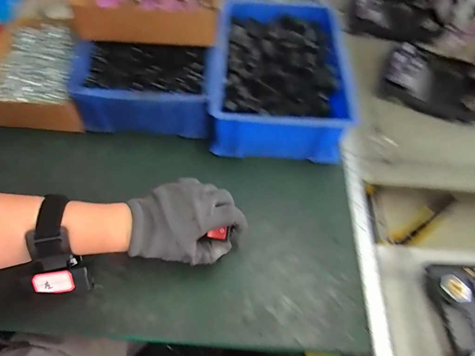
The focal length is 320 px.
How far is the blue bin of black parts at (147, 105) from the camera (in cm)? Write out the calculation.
Opposite edges: (67, 86), (209, 117)
Physical span ≈ 22.5 cm
Span in the image = √((209 − 67)² + (117 − 86)²) = 145 px
Depth = focal length × physical span ÷ span in the image = 320 × 22.5 ÷ 145 = 49.7 cm
